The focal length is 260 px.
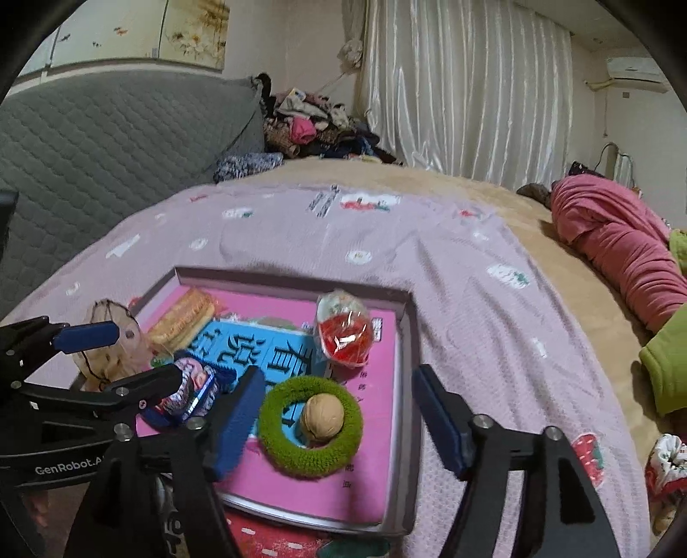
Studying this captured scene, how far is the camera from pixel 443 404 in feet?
0.28

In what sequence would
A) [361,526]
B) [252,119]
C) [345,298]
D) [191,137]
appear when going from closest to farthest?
1. [361,526]
2. [345,298]
3. [191,137]
4. [252,119]

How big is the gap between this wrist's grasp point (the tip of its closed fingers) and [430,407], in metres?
0.05

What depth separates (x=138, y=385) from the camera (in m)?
0.10

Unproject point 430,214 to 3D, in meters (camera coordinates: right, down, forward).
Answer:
(0.200, -0.193, 0.547)

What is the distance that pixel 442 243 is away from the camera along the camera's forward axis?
0.42 metres

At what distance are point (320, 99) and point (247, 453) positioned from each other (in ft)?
7.10

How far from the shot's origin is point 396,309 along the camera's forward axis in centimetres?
28.1

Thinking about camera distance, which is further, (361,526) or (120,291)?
(120,291)

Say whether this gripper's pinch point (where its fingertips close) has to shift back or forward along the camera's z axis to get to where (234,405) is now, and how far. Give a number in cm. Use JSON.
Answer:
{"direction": "back", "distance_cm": 4.6}

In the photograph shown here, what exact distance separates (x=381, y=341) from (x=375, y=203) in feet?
1.48

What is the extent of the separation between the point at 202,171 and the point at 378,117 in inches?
67.32

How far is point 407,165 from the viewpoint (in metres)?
1.96

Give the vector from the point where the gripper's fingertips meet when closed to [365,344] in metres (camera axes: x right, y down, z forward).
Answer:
(0.018, -0.002, 0.077)

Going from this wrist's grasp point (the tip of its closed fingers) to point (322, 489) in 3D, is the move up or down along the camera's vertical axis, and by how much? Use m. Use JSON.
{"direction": "down", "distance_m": 0.088}

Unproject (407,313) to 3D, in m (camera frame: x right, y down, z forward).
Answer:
(0.068, 0.014, 0.268)

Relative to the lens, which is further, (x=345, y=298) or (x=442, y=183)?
(x=442, y=183)

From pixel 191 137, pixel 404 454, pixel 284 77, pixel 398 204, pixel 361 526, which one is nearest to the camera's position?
pixel 361 526

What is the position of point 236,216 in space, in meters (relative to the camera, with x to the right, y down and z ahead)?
(-0.219, -0.176, 0.504)

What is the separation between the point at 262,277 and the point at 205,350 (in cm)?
10.8

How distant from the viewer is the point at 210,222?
1.563ft

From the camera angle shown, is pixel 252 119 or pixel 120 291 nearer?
pixel 120 291

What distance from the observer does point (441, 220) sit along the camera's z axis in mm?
521

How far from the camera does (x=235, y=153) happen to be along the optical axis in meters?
1.11

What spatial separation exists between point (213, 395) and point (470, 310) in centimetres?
28.1

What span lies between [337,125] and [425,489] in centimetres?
191.5

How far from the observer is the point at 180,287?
30.9 cm
